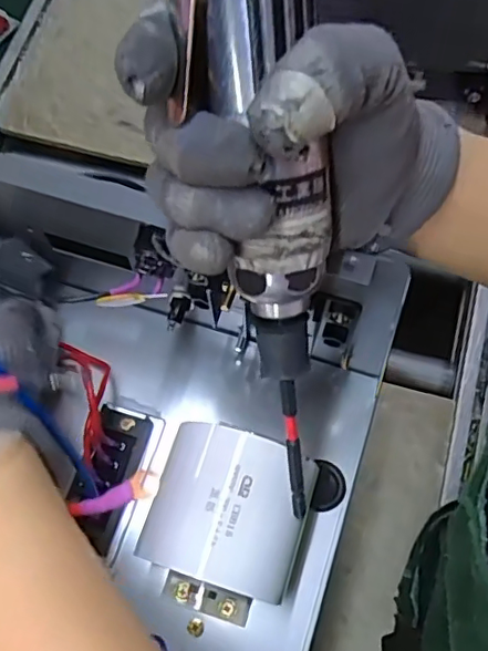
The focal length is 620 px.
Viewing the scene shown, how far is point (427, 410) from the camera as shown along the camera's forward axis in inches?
25.17

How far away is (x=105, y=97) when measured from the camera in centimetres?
76.9

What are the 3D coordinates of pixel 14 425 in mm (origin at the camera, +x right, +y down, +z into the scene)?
(-94, 41, 248)

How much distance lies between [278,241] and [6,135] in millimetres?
680

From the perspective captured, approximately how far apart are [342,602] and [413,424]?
188 millimetres

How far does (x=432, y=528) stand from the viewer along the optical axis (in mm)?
464

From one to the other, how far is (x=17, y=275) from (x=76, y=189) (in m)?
0.100

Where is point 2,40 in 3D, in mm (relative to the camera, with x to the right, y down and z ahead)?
(-320, -375, 831)

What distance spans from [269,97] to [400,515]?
0.500 meters

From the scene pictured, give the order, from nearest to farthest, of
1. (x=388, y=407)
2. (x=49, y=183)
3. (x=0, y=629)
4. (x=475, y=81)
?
(x=0, y=629)
(x=49, y=183)
(x=388, y=407)
(x=475, y=81)

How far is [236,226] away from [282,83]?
45 millimetres

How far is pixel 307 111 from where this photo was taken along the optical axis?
0.613 feet

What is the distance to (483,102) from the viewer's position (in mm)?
746

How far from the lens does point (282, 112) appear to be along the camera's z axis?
0.600 feet

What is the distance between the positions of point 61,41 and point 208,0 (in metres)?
0.711

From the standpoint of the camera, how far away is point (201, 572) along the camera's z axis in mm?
273

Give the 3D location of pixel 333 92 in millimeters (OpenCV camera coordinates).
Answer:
(27, -69, 190)

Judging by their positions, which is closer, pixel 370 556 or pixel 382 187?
pixel 382 187

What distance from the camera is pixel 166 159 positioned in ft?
0.699

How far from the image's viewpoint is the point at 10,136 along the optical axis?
78.4 centimetres

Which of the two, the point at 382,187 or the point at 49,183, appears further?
the point at 49,183

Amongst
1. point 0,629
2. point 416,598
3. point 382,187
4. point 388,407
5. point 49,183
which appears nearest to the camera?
point 0,629

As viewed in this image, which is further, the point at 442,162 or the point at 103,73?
the point at 103,73
